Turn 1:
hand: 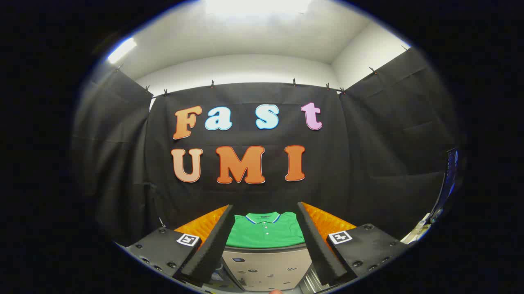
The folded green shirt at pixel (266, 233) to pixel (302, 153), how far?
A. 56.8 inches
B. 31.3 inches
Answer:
B
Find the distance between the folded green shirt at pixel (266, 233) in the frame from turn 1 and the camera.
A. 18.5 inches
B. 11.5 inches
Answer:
A
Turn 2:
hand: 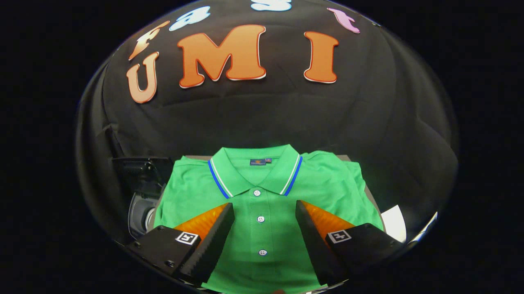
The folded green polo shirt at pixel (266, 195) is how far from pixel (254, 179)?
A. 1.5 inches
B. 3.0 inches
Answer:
A
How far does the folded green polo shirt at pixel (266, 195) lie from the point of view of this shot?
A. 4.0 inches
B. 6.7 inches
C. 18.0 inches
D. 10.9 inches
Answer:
B
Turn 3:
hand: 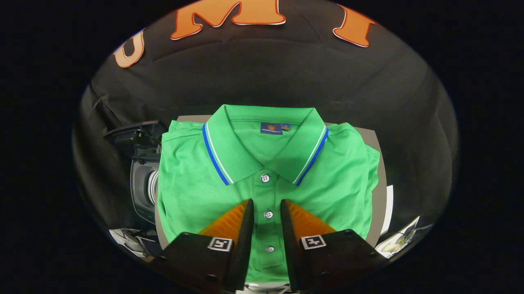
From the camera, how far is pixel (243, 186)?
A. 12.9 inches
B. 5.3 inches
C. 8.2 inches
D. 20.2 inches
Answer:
B
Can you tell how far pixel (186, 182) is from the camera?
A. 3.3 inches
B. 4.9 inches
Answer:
B
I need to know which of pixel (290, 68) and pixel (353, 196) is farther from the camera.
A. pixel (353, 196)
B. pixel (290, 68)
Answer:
B
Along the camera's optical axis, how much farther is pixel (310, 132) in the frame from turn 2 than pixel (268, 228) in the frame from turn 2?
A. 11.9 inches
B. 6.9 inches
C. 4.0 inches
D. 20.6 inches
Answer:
D
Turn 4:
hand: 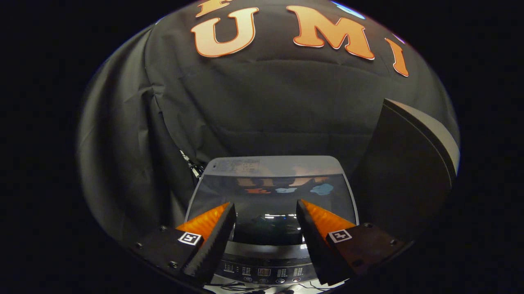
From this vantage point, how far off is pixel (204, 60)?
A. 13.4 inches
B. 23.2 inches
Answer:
A
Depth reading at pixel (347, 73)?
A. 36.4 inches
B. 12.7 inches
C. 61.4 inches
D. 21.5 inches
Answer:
B
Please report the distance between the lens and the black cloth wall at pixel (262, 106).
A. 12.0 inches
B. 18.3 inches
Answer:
B
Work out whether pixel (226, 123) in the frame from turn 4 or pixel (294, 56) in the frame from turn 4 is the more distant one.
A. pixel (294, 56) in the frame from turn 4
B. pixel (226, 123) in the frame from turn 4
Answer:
B
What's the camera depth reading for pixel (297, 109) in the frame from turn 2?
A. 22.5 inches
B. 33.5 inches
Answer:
A
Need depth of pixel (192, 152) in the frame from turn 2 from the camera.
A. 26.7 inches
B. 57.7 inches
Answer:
A
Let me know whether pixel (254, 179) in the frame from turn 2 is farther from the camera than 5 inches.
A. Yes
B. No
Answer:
A
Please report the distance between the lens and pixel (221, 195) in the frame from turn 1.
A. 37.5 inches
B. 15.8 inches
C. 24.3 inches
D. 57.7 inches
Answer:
A
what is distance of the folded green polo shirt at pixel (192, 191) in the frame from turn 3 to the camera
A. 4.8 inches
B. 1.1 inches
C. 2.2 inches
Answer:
A
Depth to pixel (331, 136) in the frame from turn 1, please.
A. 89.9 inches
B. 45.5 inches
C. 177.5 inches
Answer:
B
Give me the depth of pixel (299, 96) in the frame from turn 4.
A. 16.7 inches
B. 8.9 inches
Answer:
A
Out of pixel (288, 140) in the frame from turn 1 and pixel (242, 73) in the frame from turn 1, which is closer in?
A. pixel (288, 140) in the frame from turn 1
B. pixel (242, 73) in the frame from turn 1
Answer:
A
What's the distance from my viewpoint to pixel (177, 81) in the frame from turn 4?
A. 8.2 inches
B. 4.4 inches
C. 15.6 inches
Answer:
C
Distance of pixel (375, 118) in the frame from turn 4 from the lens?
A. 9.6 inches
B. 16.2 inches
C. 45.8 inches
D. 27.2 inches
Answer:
B
